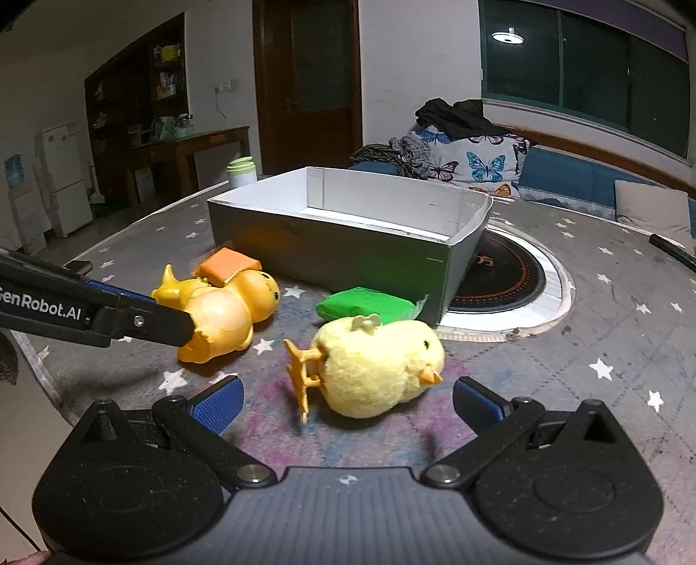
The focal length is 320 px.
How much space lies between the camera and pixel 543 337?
231 mm

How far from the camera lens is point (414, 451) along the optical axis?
16.0 cm

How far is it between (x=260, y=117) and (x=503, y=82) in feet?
6.323

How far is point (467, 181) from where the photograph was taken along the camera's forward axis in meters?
1.492

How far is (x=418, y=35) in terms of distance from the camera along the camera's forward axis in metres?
1.472

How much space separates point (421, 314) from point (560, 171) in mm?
1859

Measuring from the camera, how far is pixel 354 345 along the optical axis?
0.526ft

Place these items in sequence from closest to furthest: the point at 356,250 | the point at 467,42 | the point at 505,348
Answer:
1. the point at 505,348
2. the point at 356,250
3. the point at 467,42

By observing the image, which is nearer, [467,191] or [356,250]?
[356,250]

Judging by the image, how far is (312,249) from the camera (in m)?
0.280

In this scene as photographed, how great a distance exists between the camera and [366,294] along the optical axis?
0.793ft

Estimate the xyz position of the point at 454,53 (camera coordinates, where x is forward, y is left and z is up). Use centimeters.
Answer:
(146.6, -65.1, 151.8)

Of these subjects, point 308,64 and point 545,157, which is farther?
point 308,64

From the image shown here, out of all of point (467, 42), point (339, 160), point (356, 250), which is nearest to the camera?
point (356, 250)

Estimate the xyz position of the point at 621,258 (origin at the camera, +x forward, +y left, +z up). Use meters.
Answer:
(0.357, -0.415, 0.065)

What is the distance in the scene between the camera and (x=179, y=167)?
1778mm

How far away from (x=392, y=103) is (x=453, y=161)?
0.676 m

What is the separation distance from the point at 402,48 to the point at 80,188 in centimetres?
377.3

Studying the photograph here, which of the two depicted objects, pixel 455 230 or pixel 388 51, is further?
pixel 388 51

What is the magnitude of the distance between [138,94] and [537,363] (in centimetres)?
428.8

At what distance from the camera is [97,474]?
0.133 feet

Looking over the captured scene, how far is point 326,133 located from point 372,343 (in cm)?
242.7

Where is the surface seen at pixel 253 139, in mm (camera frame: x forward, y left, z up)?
(2265, 746, 1288)
